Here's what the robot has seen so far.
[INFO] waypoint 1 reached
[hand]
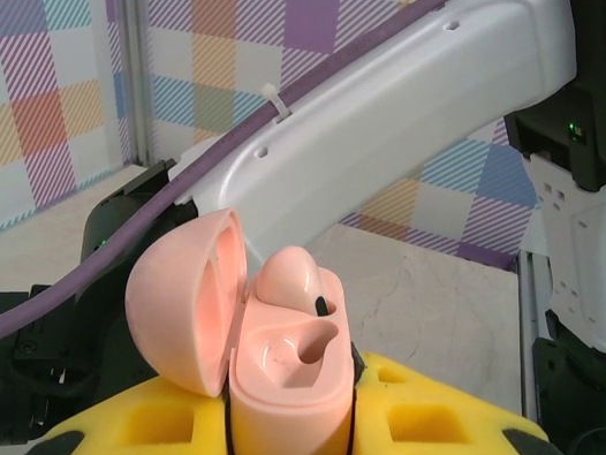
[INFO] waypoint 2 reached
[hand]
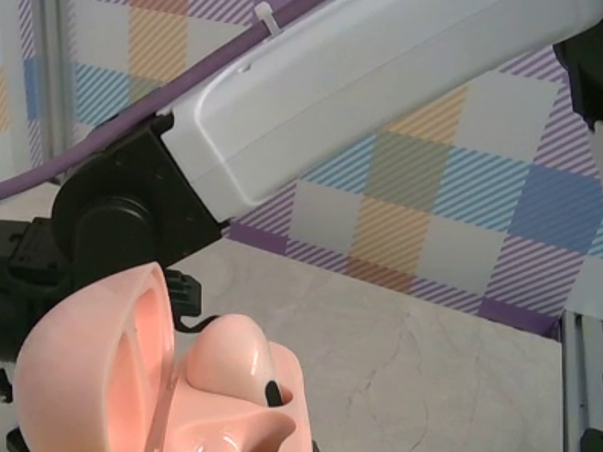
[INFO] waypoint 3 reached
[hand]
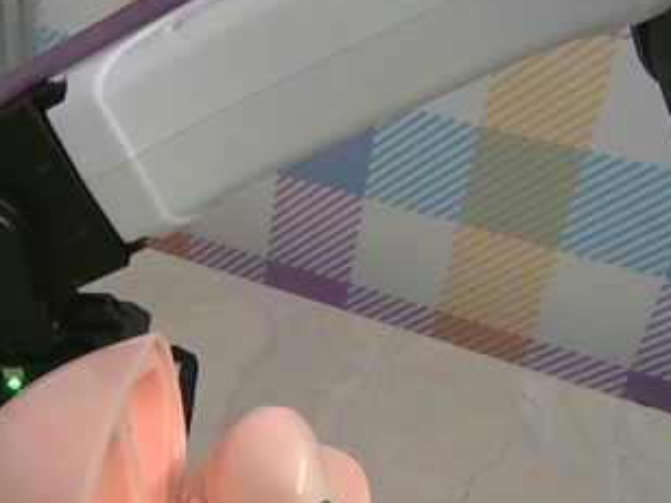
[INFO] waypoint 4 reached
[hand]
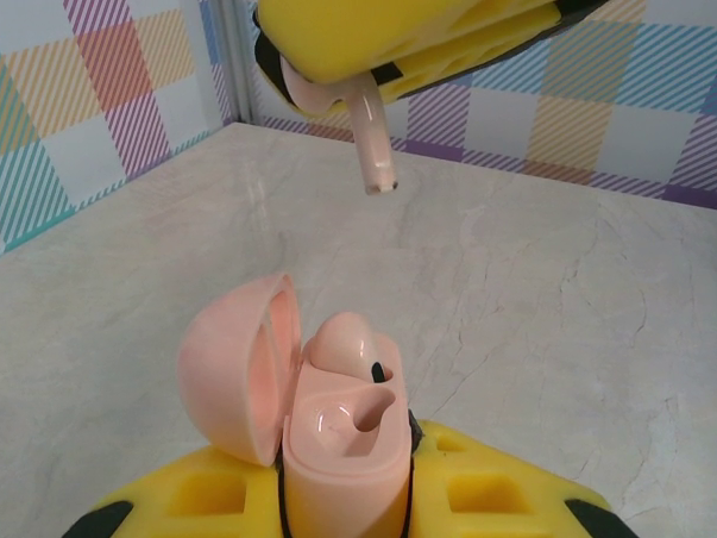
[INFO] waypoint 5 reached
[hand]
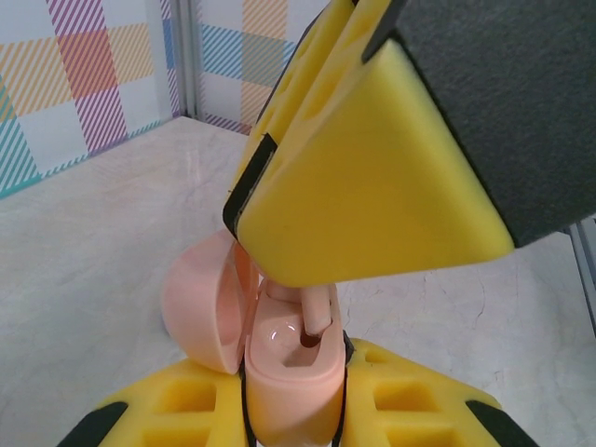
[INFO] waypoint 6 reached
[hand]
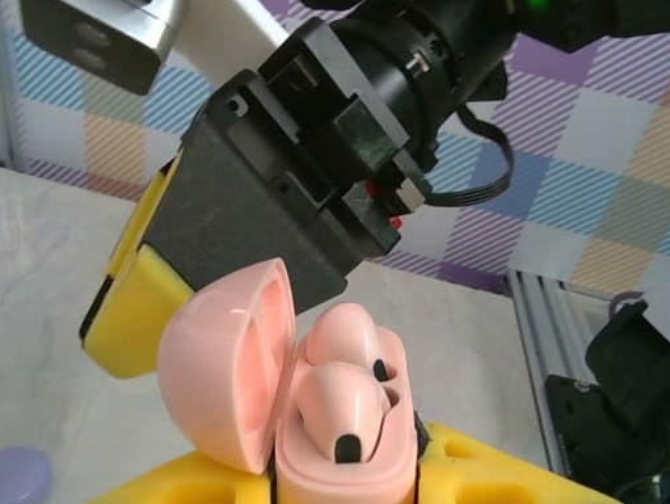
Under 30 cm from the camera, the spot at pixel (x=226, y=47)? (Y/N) Y.
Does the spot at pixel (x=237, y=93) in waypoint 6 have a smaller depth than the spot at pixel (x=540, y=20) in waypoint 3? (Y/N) Y.
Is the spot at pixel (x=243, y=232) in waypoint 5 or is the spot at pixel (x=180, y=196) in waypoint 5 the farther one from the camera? spot at pixel (x=180, y=196) in waypoint 5
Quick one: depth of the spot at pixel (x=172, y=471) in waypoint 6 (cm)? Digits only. 6.9
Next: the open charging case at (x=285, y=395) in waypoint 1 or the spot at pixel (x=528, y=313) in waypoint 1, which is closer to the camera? open charging case at (x=285, y=395) in waypoint 1
